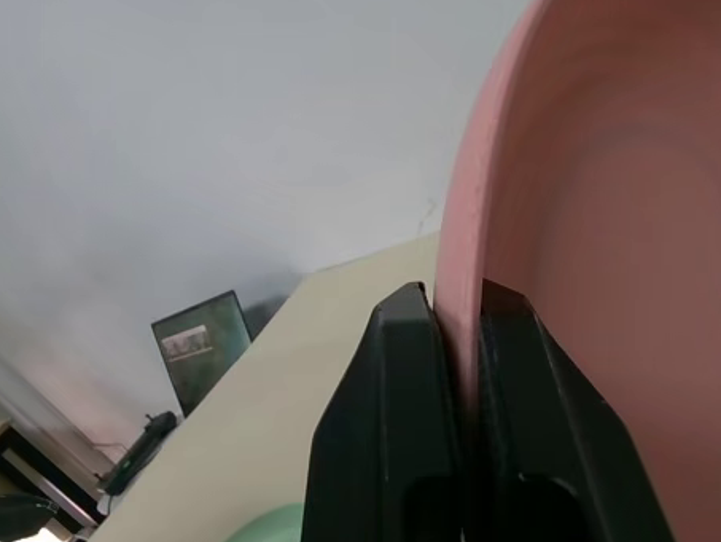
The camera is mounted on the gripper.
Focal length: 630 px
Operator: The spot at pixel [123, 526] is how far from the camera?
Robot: Roughly 28.0 in from the viewpoint.
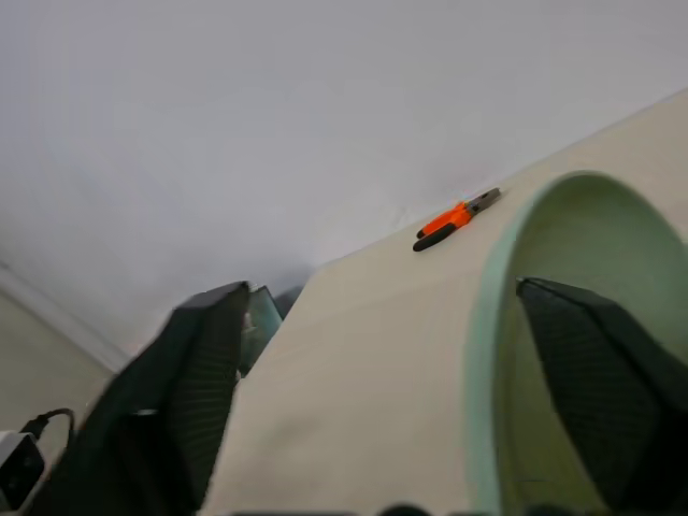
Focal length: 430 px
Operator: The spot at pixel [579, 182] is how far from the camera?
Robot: Roughly 5.9 in from the viewpoint.
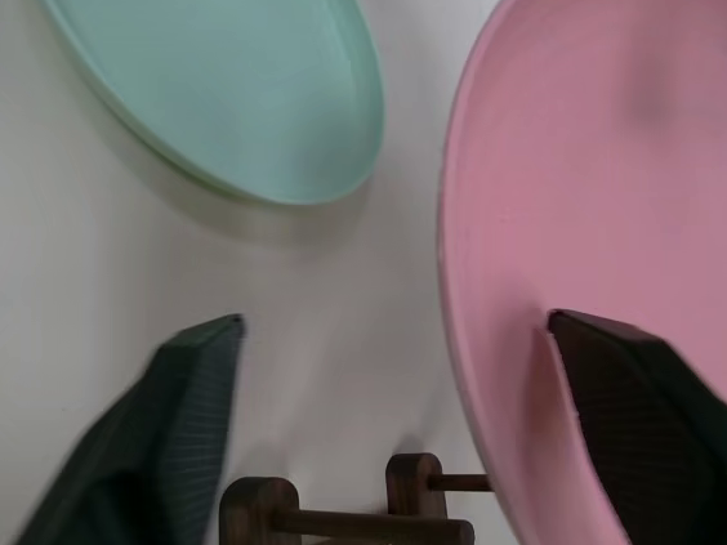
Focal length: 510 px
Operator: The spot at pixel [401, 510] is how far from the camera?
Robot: Roughly 9.6 in from the viewpoint.
